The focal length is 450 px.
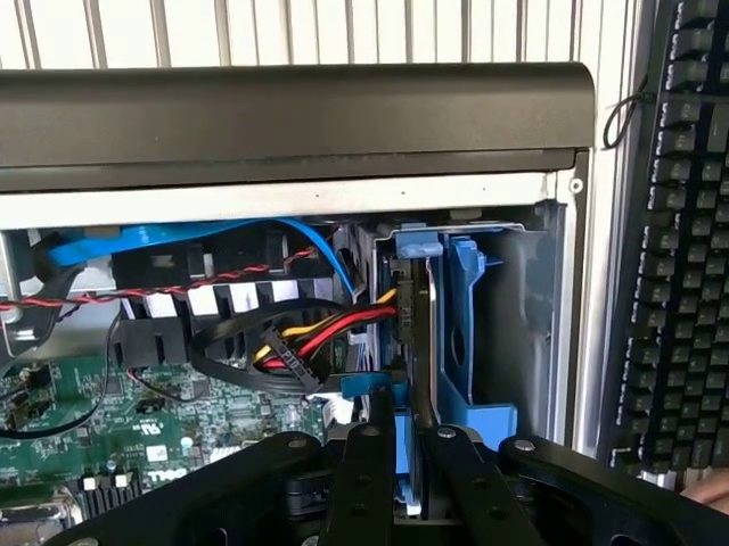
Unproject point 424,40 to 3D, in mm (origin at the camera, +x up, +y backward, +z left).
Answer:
(165, -308, -42)

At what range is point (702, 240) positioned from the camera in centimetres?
32.2

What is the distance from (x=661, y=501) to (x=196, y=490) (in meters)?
0.086

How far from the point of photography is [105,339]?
308 millimetres

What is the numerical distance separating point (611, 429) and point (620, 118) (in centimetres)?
24.5

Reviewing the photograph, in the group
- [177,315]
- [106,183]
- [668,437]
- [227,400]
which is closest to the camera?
[106,183]

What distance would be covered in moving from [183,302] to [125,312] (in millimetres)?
29

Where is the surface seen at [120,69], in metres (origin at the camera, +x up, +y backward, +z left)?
(0.067, -0.142, 0.078)

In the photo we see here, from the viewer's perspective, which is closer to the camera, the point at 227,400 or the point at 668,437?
the point at 227,400

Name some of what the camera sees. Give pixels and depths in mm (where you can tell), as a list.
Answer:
- disk [412,342]: 181 mm
- blue data cable [171,232]
- black keyboard [684,228]: 319 mm

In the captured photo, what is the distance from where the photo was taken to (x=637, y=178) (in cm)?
33.3

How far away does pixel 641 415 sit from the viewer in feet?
1.127

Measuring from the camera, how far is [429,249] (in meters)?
0.164

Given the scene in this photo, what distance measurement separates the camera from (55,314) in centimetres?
17.4

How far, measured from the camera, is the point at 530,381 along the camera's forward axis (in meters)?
0.199

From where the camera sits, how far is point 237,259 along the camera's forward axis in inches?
8.40

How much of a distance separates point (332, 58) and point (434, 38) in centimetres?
7.3

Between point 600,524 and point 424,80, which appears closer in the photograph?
point 600,524
